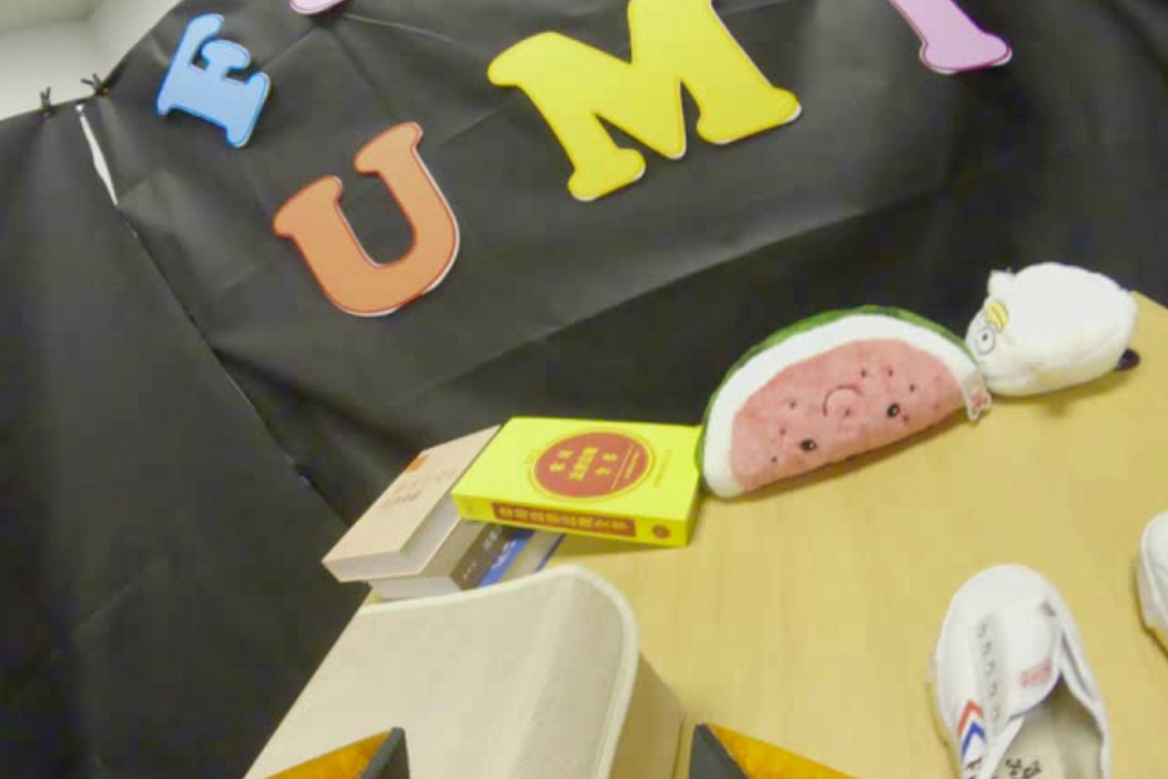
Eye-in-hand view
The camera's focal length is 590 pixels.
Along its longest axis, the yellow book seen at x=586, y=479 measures 27 centimetres.
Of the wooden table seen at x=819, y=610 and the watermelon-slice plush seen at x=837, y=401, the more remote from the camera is the watermelon-slice plush.
